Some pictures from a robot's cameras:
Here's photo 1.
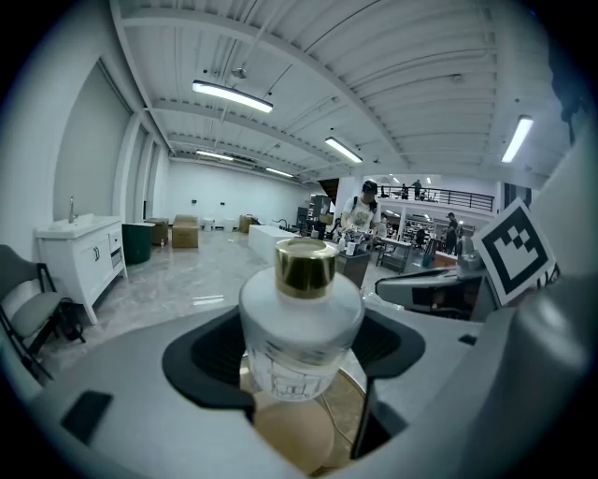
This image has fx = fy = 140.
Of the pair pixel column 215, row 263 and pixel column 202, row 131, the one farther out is pixel column 202, row 131.
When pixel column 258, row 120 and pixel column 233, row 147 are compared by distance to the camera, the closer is pixel column 258, row 120.
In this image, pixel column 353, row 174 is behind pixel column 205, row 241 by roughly 98 centimetres.
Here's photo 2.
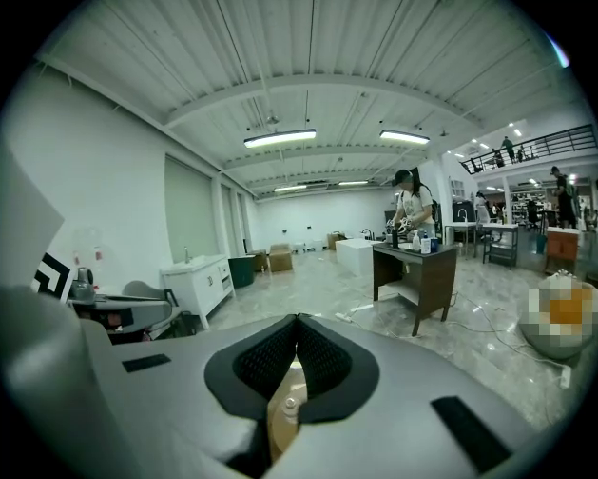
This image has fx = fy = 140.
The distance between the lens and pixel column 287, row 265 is 371 centimetres.
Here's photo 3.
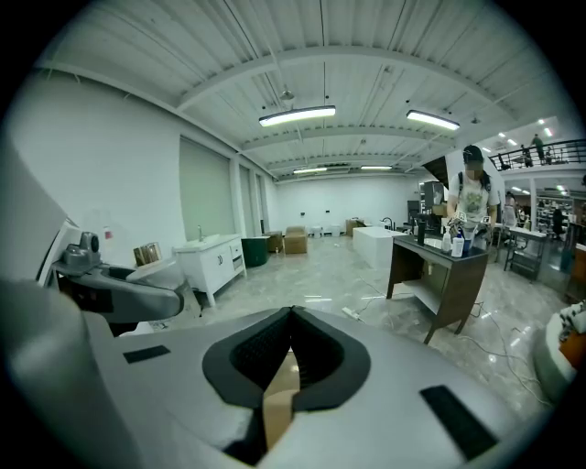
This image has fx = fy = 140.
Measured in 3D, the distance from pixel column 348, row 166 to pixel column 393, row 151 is 162 centimetres.
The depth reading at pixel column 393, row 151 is 347 centimetres.
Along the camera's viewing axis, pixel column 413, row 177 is 434 centimetres out.
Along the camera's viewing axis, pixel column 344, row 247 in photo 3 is 374 centimetres out.
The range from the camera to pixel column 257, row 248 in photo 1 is 318 centimetres.
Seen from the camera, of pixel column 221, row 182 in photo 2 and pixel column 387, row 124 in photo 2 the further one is pixel column 221, row 182 in photo 2.
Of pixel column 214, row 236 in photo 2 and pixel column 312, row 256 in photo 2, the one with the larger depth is pixel column 312, row 256 in photo 2.
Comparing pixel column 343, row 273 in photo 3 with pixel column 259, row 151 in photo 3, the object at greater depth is pixel column 259, row 151 in photo 3.
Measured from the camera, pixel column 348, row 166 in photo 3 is 450 centimetres away.
